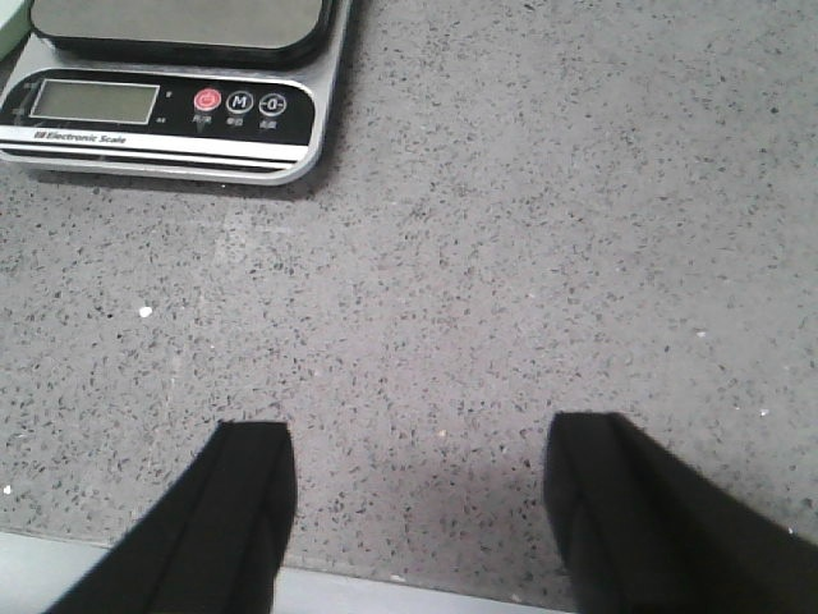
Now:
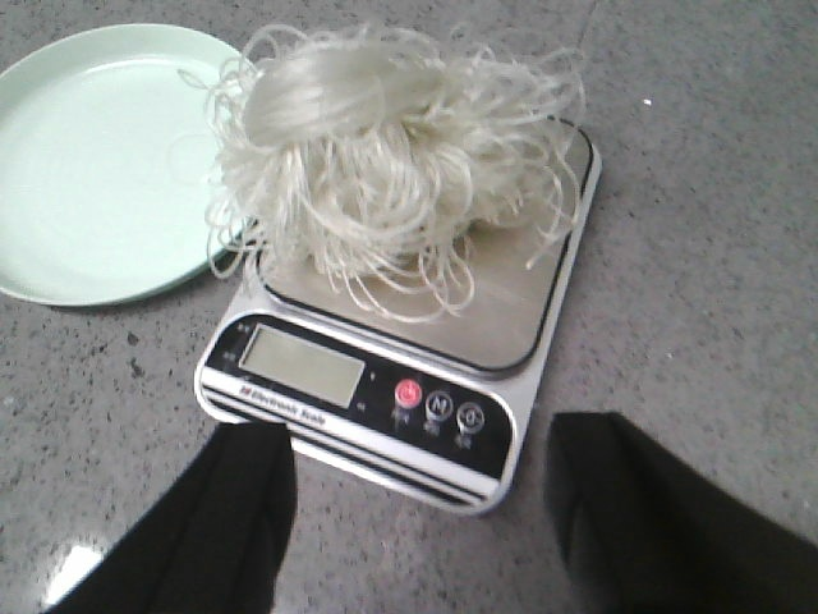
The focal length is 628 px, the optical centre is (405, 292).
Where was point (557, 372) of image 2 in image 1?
[364, 74]
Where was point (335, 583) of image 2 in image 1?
[170, 284]
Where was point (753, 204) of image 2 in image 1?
out of view
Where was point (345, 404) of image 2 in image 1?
[144, 122]
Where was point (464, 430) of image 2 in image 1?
[268, 115]
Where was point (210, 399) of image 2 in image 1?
[4, 150]
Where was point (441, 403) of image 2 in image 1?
[241, 100]
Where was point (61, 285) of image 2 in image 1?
out of view
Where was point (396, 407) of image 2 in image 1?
[197, 113]
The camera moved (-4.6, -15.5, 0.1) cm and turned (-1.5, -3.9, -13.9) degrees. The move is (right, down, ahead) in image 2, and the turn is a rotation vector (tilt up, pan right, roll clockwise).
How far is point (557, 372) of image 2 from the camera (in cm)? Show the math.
Same point in image 1: (364, 74)
Lens distortion: small
Corrected for the turn = (364, 74) rotated by (1.5, 3.9, 13.9) degrees = (462, 57)
Shift in y = 57 - 372 = -315 px
Pixels from centre = 57 - 292 = -235 px
Depth = (focal length × move down - pixels from centre × move ahead) / shift = (628 × (-15.5) - (-235) × 0.1) / (-315) = (-9734 - (-23.5)) / (-315) = -9710.5 / (-315) = 30.8 cm
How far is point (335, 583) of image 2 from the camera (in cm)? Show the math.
Same point in image 1: (170, 284)
Lens distortion: small
Corrected for the turn = (170, 284) rotated by (1.5, 3.9, 13.9) degrees = (227, 218)
Shift in y = 218 - 583 = -365 px
Pixels from centre = 218 - 292 = -74 px
Depth = (focal length × move down - pixels from centre × move ahead) / shift = (628 × (-15.5) - (-74) × 0.1) / (-365) = (-9734 - (-7.4)) / (-365) = -9726.6 / (-365) = 26.6 cm
